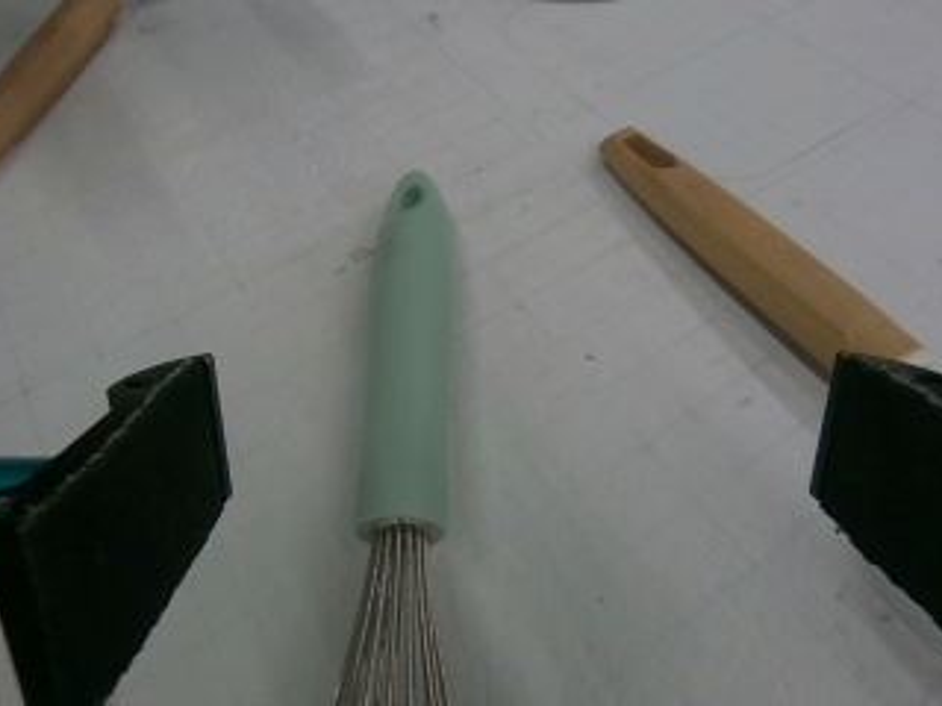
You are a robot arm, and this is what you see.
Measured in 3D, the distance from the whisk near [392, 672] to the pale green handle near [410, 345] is eight centimetres.
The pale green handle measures two centimetres across.
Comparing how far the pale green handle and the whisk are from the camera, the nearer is the whisk.
